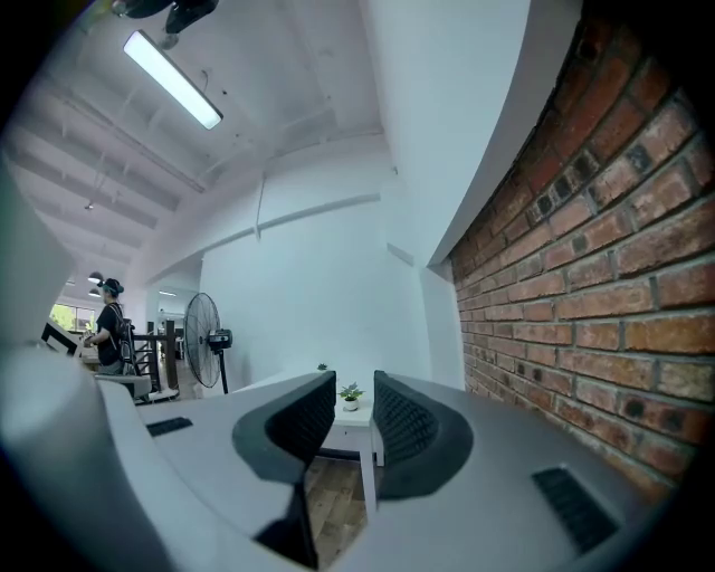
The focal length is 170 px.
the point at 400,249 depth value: 103.2 cm.
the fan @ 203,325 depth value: 103.7 cm.
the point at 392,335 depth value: 107.5 cm.
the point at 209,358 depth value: 104.2 cm.
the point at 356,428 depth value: 50.8 cm.
